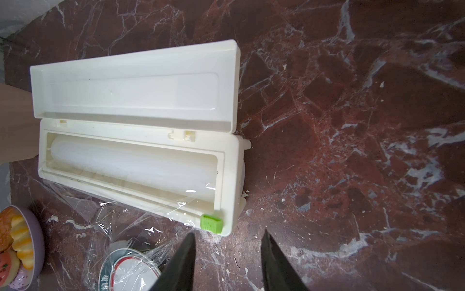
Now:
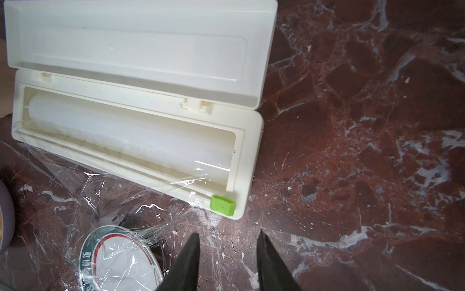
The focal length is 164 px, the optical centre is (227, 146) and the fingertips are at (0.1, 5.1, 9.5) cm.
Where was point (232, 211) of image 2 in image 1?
[219, 229]
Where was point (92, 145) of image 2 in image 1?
[101, 176]
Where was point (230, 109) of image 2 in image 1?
[210, 135]
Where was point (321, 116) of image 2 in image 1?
[304, 128]
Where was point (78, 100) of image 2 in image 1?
[88, 139]
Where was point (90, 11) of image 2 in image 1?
[94, 66]
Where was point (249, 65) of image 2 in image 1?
[221, 95]
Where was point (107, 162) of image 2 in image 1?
[113, 191]
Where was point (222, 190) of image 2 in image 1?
[211, 209]
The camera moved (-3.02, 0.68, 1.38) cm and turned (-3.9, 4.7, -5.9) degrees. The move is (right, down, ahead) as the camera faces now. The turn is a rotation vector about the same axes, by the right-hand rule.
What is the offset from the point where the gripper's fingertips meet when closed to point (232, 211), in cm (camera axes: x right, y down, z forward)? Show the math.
Match in image 1: (219, 229)
Lens distortion: small
Corrected for the turn = (219, 229) rotated by (3.9, -4.7, 5.9) degrees = (198, 214)
Shift in x = 198 - 232 = -34 px
Pixels from centre = 198 - 227 = -29 px
Depth = (focal length * move right - pixels from centre * move ahead) / shift = (164 * (-3.02) - (-29) * 1.38) / (-34) = (-495.28 - (-40.02)) / (-34) = -455.26 / (-34) = 13.4 cm
Right of the camera ≈ 0.4 cm
Down from the camera ≈ 5.0 cm
From the fingertips = (right, down, depth) - fingertips = (0.4, 5.0, 13.4) - (0.1, 5.1, 9.5) = (0.3, -0.1, 3.9) cm
Between the fingers? no
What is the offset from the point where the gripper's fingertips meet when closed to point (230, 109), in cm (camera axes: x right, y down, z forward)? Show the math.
Match in image 1: (210, 135)
Lens distortion: small
Corrected for the turn = (210, 135) rotated by (3.9, -4.7, 5.9) degrees = (198, 121)
Shift in x = 198 - 230 = -32 px
Pixels from centre = 198 - 227 = -29 px
Depth = (focal length * move right - pixels from centre * move ahead) / shift = (164 * (-3.02) - (-29) * 1.38) / (-32) = (-495.28 - (-40.02)) / (-32) = -455.26 / (-32) = 14.2 cm
Right of the camera ≈ 0.3 cm
Down from the camera ≈ -3.0 cm
From the fingertips = (right, down, depth) - fingertips = (0.3, -3.0, 14.2) - (0.1, 5.1, 9.5) = (0.2, -8.1, 4.7) cm
Between the fingers? no
